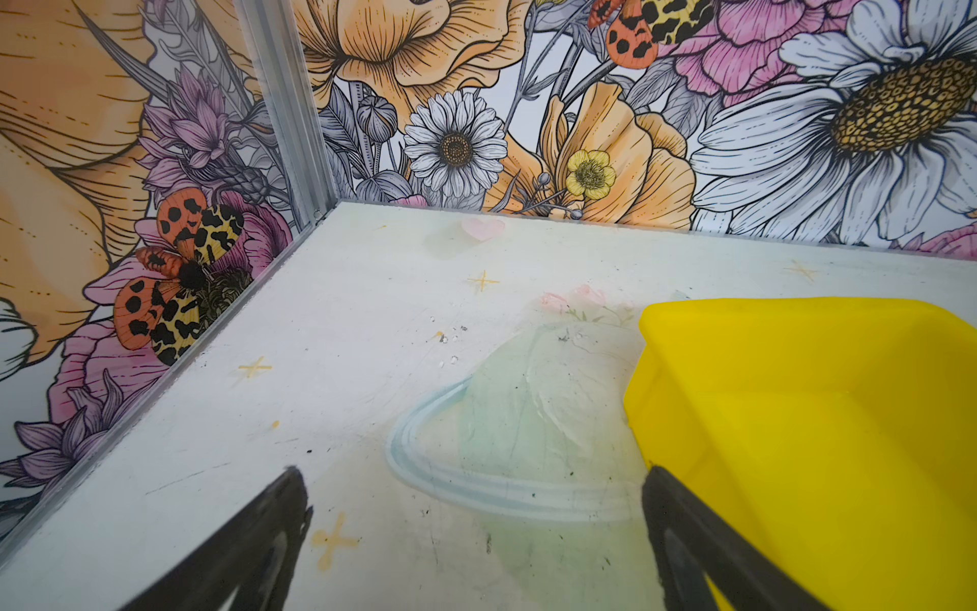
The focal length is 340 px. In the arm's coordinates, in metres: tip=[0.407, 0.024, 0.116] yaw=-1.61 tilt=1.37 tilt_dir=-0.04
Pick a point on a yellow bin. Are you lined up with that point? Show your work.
Yellow bin: at (802, 406)
Going straight down, the gripper lands at: (471, 605)
Gap right in the image ≈ 0.229 m
Gap up in the image ≈ 0.097 m
Image right, in the arm's axes = (cos(yaw), sin(yaw)) = (cos(-1.61), sin(-1.61)) = (-0.039, -0.999)
Image up, in the arm's axes = (-sin(yaw), cos(yaw)) = (0.999, -0.039)
Move = gap right × image right + gap up × image up = 0.229 × (-0.039, -0.999) + 0.097 × (0.999, -0.039) = (0.088, -0.233) m
Target = tip + move = (0.407, 0.024) + (0.088, -0.233) = (0.495, -0.209) m
Length of the move = √(0.088² + (-0.233)²) = 0.249 m
Lined up (within 0.02 m)? 0.249 ≥ 0.02, so no
